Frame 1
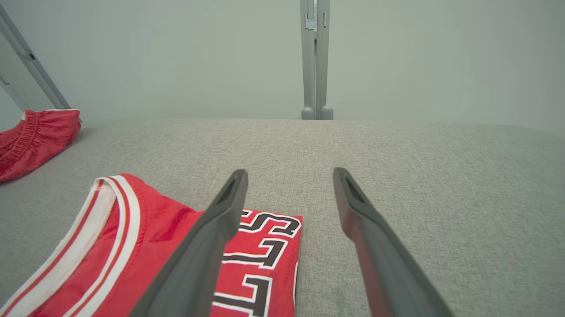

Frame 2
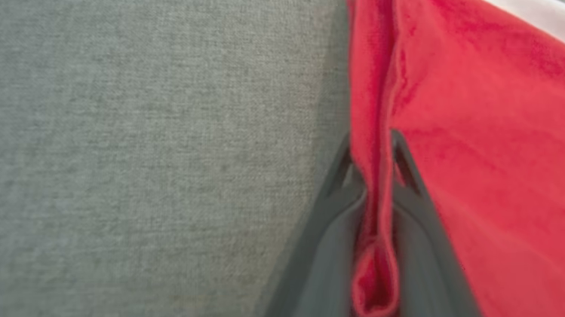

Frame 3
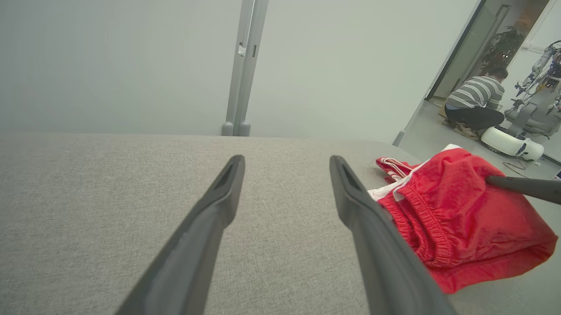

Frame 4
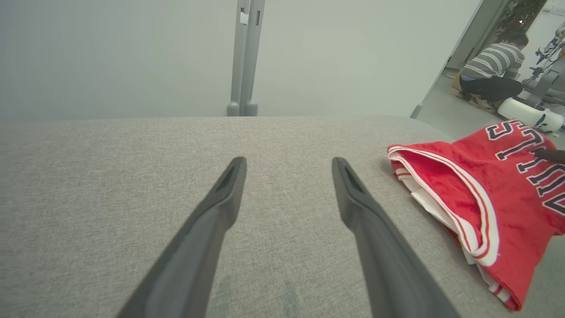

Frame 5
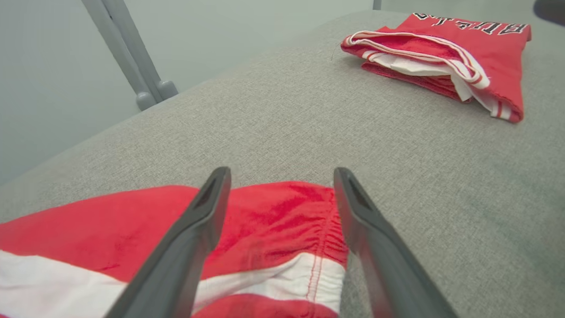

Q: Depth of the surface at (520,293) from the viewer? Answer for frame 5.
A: The image puts the surface at (520,293) at a depth of 14.8 centimetres.
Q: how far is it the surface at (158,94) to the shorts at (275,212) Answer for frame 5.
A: The surface at (158,94) and the shorts at (275,212) sit about 58.5 centimetres from each other.
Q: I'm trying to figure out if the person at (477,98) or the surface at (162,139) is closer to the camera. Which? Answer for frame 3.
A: Weighing the person at (477,98) against the surface at (162,139) for camera distance, the nearer is the surface at (162,139).
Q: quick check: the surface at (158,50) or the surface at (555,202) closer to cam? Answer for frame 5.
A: For the surface at (158,50) versus the surface at (555,202), closer to the camera is the surface at (555,202).
